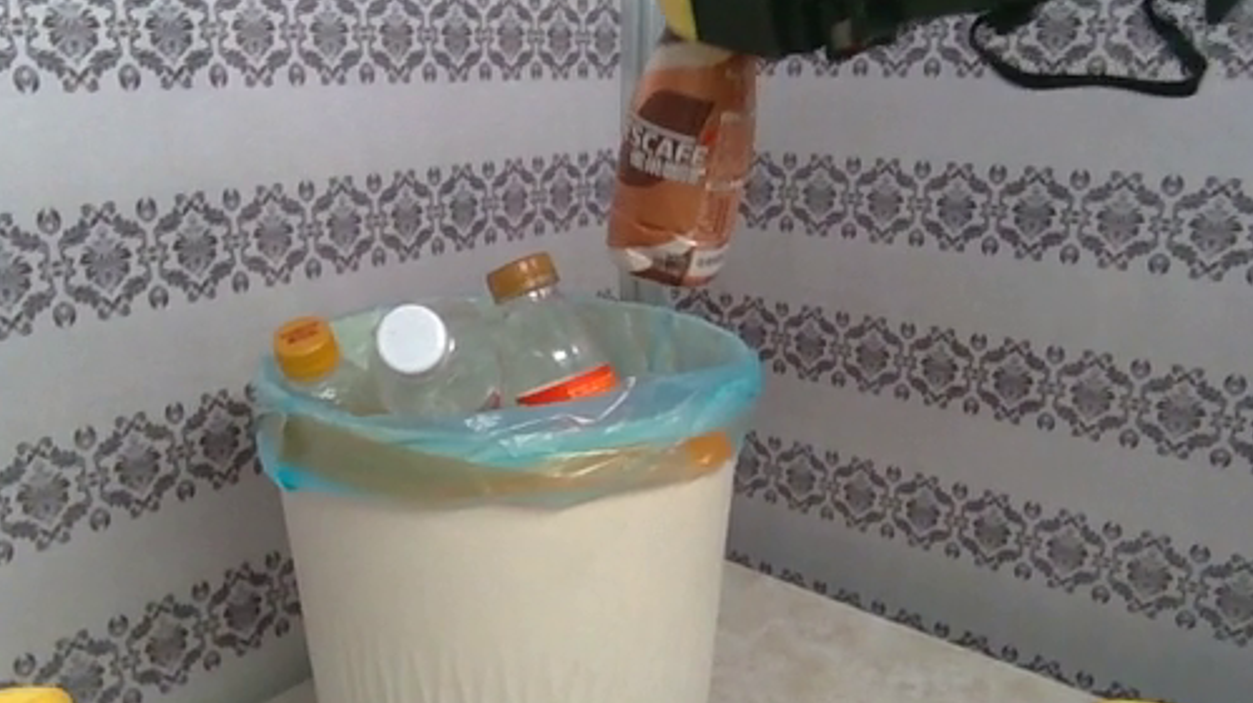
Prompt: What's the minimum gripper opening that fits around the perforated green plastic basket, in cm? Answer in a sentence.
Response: The camera can't see the perforated green plastic basket from here.

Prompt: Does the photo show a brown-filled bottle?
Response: Yes.

